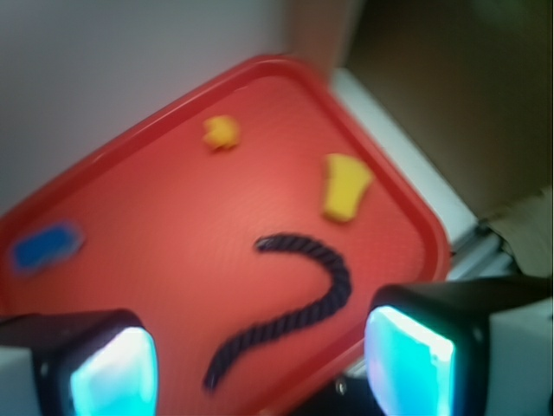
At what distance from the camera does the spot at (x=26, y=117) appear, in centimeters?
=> about 23.6 centimeters
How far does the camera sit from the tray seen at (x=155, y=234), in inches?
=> about 11.3 inches
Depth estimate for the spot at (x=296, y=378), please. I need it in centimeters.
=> about 24.2 centimeters
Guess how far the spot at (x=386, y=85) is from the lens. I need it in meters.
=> about 0.292 meters
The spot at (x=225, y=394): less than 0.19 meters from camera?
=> no
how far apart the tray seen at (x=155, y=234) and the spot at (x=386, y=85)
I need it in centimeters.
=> about 28.4 centimeters
